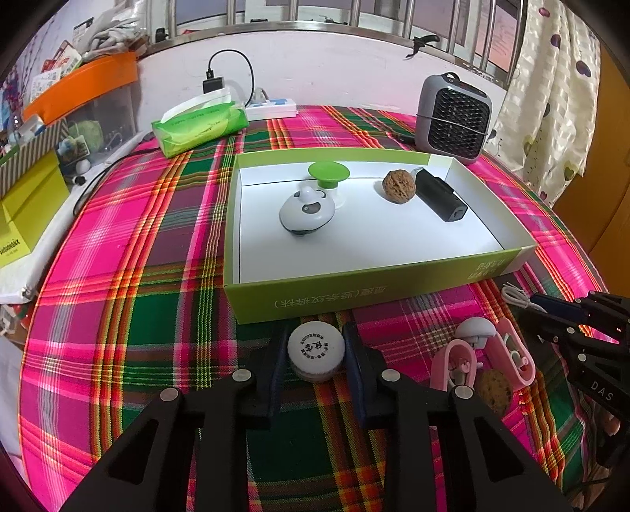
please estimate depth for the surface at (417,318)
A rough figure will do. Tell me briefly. Somewhere near 138 millimetres.
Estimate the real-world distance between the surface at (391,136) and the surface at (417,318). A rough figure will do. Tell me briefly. That's roughly 340 millimetres.
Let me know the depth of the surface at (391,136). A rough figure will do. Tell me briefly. Somewhere near 354 millimetres.
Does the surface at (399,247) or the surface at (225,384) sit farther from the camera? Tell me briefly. The farther one is the surface at (399,247).
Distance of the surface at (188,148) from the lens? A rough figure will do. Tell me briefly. 273 millimetres or so.
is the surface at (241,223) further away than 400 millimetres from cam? No.
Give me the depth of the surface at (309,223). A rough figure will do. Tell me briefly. Its depth is about 162 millimetres.
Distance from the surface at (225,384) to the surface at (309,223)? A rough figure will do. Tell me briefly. About 117 millimetres.
